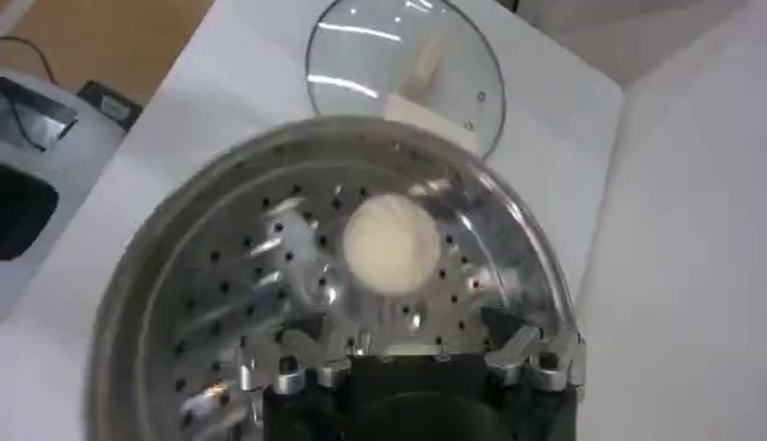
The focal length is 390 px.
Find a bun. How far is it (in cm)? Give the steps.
Pixel: (390, 242)
Edge pixels: (357, 210), (427, 280)
Apparent size = √((427 - 357)² + (280 - 210)²) = 99 px
Actual size ≈ 7.1 cm
Depth = focal length · actual size / apparent size = 390 · 7.1 / 99 = 28.0 cm
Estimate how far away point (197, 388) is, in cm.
25.7
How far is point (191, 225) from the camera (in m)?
0.266
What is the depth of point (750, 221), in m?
0.381
